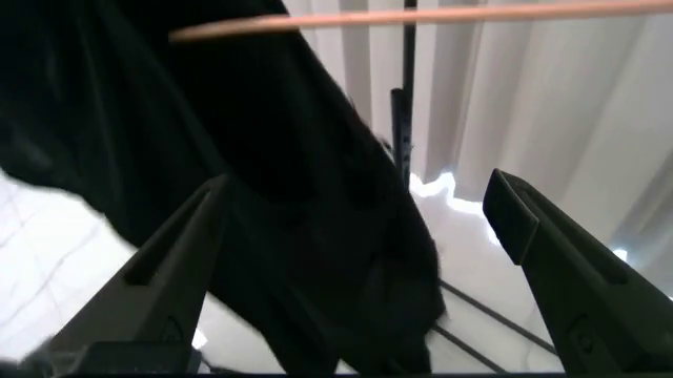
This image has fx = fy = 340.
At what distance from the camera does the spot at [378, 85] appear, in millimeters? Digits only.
1229
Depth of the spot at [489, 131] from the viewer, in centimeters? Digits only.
106.9
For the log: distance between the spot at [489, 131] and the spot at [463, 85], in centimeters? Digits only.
16.9
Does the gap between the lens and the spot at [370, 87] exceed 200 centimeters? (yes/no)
No.
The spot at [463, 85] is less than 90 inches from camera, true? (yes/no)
Yes.
